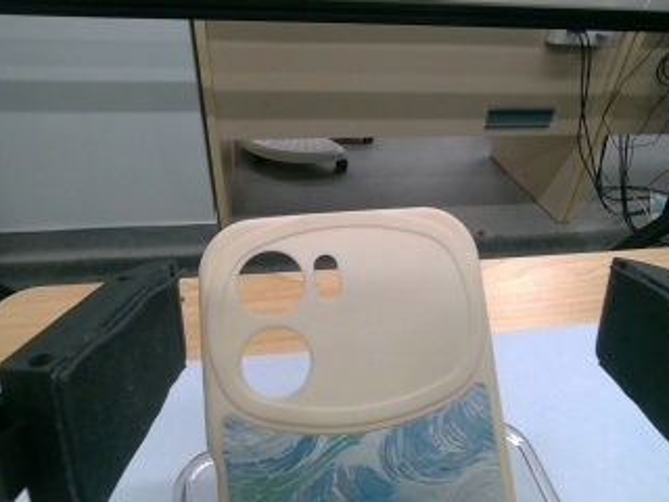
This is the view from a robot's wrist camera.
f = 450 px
[request] Who is nearer to the camera, the surface at (636,482) or the surface at (496,86)?
[reply] Pretty sure it's the surface at (636,482).
[request] Is the cream phone case at (358,346) more remote from the camera than the surface at (647,214)? Reply YES or NO.
[reply] NO
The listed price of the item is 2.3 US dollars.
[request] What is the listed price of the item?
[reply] 2.3 US dollars
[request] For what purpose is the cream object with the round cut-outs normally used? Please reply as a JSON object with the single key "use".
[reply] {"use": "protecting a mobile phone"}
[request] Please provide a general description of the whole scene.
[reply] A cream item with cut-outs and a blue and green wave pattern stands upright on a table with a pale surface and a wood-coloured edge. Two black gripper jaws are visible on either side of it. In the background, there are beige furniture panels, a grey floor and some hanging black cables.
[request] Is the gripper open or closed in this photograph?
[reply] The gripper is open.
